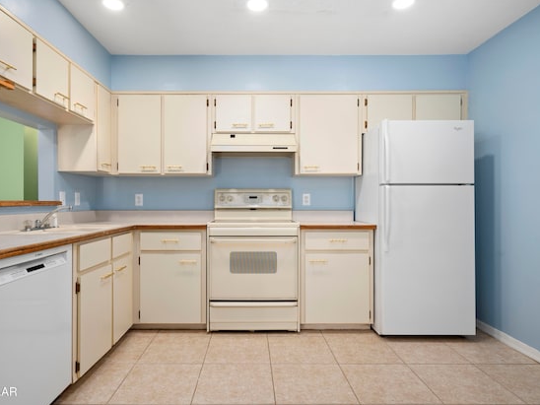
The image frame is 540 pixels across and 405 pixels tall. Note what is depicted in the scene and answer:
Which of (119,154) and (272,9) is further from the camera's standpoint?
(119,154)

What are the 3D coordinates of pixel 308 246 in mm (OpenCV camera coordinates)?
(333, 384, 2859)

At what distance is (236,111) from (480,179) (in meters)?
2.29

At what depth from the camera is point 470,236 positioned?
8.89 feet

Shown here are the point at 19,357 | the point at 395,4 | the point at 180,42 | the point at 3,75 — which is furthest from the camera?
the point at 180,42

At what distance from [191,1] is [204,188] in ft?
5.46

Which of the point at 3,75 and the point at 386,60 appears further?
the point at 386,60

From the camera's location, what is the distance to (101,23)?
8.46 ft

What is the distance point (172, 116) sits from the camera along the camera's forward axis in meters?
3.07

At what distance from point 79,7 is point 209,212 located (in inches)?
78.8

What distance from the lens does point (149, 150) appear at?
3058 millimetres

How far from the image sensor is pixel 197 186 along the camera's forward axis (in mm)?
3347

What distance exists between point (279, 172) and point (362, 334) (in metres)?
1.68

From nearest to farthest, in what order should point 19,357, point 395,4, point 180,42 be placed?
point 19,357, point 395,4, point 180,42

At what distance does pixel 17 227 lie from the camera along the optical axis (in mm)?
2141

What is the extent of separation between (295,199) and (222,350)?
1603 mm

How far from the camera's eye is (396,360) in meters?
2.37

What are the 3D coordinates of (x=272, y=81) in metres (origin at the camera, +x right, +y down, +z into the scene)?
(0.02, -1.20, 3.23)

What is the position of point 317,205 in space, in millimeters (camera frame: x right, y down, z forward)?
(488, 30, 3406)

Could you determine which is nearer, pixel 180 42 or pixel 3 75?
pixel 3 75

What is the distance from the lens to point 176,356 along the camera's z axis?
7.70ft

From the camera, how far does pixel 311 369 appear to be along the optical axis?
7.26ft

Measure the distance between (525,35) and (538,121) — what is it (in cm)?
69
